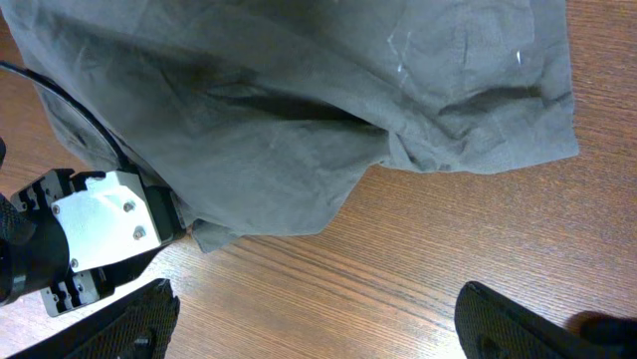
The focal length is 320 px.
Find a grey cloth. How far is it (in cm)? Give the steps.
Position in the image: (249, 139)
Endpoints: (106, 125), (571, 125)
Size in pixels = 571 − 106 = 465 px
Real size ≈ 34.3 cm
Depth = focal length × real size / size in pixels = 320 × 34.3 / 465 = 23.6 cm
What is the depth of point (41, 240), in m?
0.219
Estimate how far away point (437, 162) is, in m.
0.256
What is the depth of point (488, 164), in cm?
24.9
